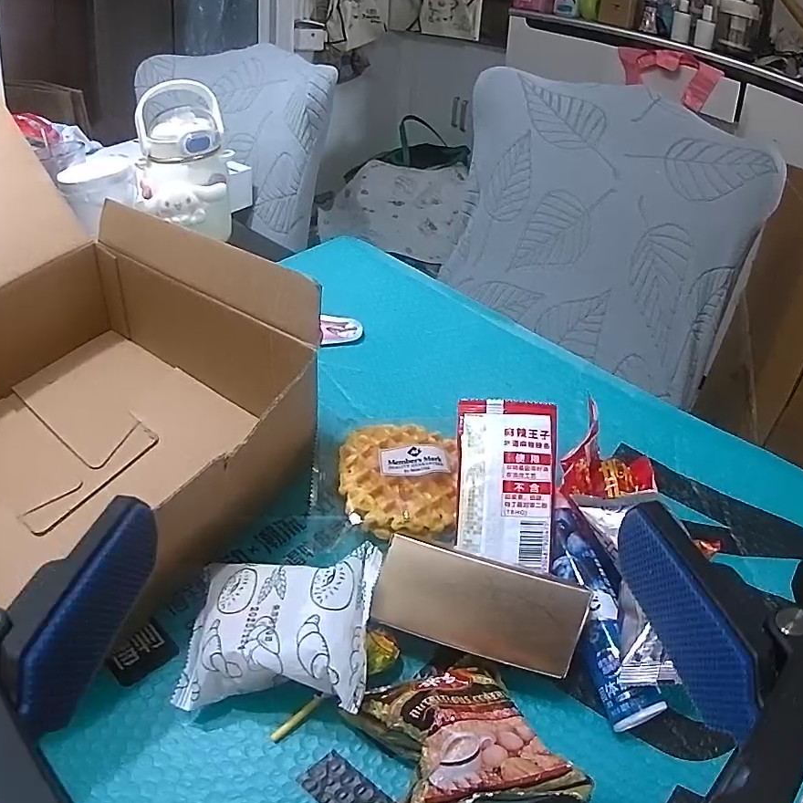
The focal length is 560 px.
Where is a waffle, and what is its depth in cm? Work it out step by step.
Location: (391, 505)
Opposite edges: (338, 481), (456, 481)
Size in the image = 456 - 338 = 118 px
Real size ≈ 6.7 cm
Distance = focal length · real size / size in the image = 560 · 6.7 / 118 = 31.8 cm
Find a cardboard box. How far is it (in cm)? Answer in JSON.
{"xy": [31, 373], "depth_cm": 38.5}
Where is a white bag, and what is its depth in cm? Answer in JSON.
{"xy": [447, 6], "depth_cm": 220.9}
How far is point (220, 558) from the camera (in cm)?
28.9
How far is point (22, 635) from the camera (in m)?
0.061
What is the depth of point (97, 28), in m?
2.983
